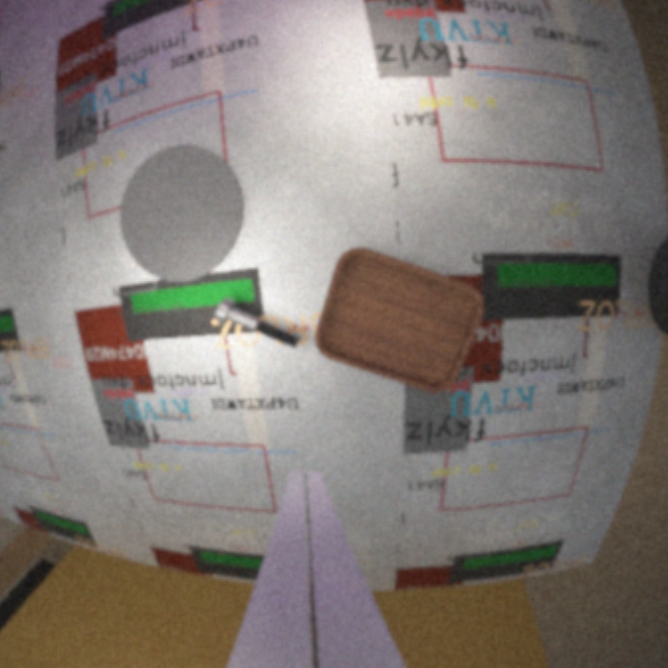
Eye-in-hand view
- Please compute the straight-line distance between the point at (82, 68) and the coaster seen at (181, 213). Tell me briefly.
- My estimate is 18.9 centimetres.
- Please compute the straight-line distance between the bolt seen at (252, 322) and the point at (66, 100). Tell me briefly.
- My estimate is 27.4 centimetres.
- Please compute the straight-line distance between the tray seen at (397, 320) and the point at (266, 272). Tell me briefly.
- My estimate is 9.6 centimetres.
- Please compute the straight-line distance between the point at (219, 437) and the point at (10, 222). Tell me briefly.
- My estimate is 30.2 centimetres.
